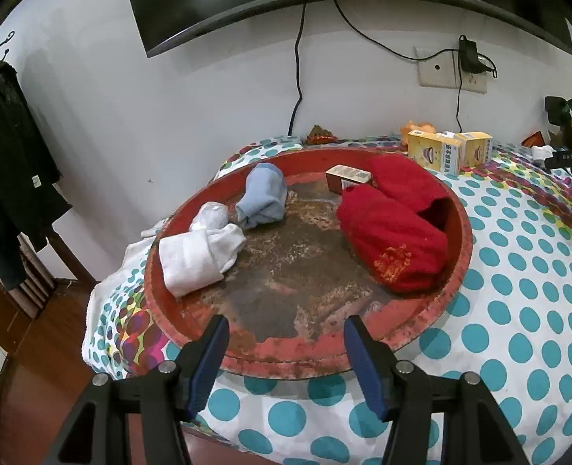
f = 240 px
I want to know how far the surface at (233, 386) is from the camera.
14.3cm
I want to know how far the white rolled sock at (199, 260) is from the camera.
20.4cm
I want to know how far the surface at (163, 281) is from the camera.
21.3cm
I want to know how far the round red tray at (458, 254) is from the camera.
14.6cm
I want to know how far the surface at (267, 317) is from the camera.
18.6cm
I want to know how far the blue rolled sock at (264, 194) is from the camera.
26.1cm
